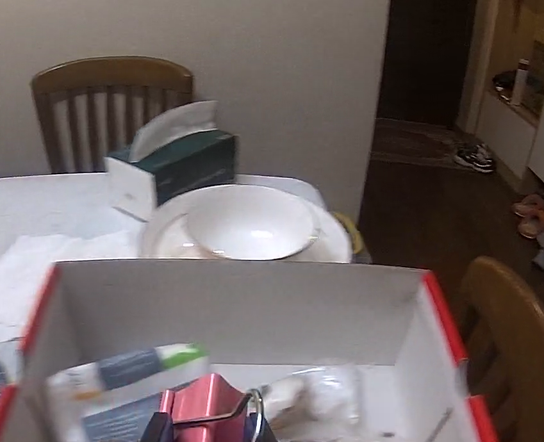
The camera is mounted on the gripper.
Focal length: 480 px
sensor-to-spot at pixel (1,68) distance = 111.9 centimeters.
lens-to-spot at pixel (214,44) distance = 117.9 centimeters.
sensor-to-spot at pixel (238,23) distance = 115.6 centimeters.
the spot at pixel (418,418) behind the spot at pixel (458,436) (depth) = 6.8 centimeters.
true distance the spot at pixel (1,68) to the spot at pixel (110,401) = 118.4 centimeters.
the spot at pixel (6,228) distance from lens = 53.6 centimeters.
lens-to-spot at pixel (110,401) distance = 28.0 centimeters.
distance from the spot at pixel (238,23) to the spot at pixel (458,436) = 112.1 centimeters.
